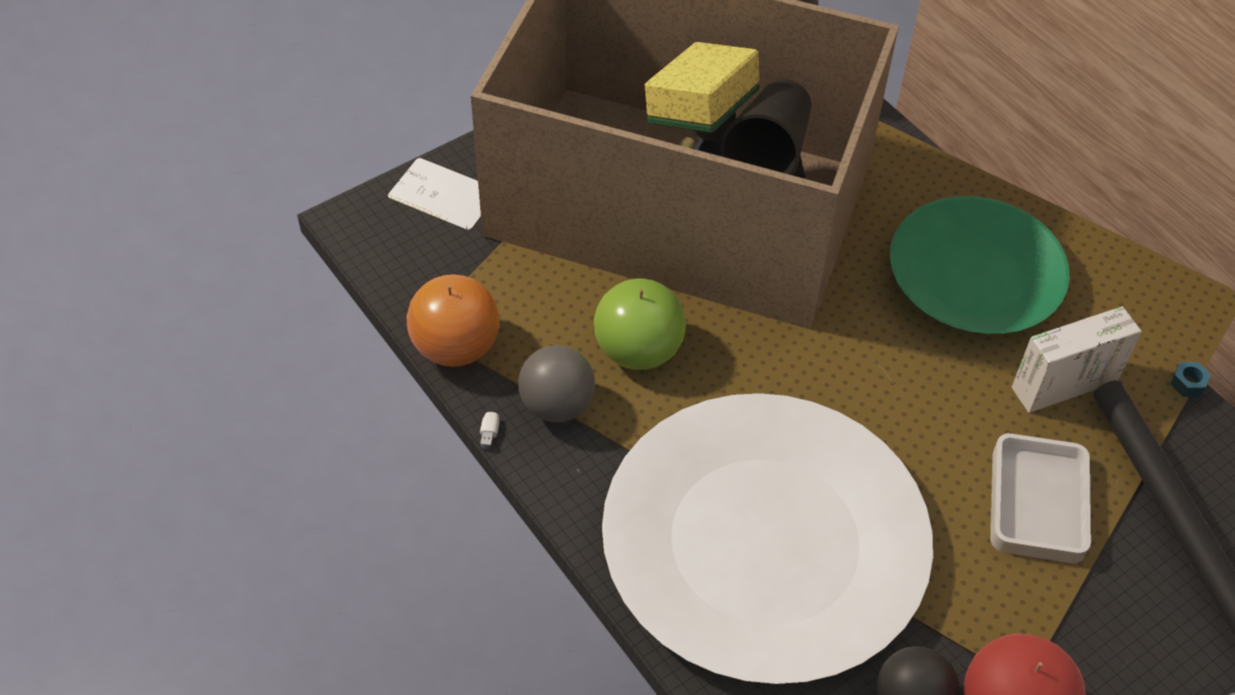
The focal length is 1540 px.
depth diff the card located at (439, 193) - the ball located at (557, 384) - 0.19 m
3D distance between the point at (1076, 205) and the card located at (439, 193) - 0.75 m
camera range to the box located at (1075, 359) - 1.21 m
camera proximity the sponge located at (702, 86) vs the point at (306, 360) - The sponge located at (702, 86)
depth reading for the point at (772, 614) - 1.14 m
